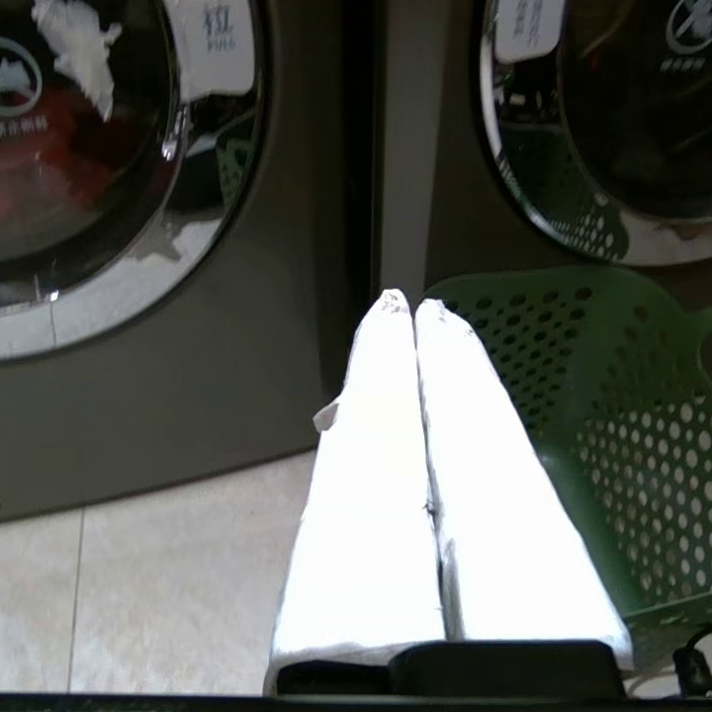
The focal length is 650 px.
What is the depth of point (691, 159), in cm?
64.3
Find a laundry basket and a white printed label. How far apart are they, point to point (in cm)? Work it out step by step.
Laundry basket: pixel (684, 497), depth ≈ 66.2 cm
White printed label: pixel (215, 67), depth ≈ 49.9 cm
Gap in the image plane ≈ 58.2 cm
Depth gap = 66.2 − 49.9 = 16.3 cm
Total distance = √(gap in the image plane² + depth gap²) = √(58.2² + 16.3²) = 60.4 cm
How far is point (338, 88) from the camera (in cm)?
56.7
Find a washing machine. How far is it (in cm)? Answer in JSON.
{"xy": [650, 134], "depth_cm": 61.1}
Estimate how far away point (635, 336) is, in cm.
71.7
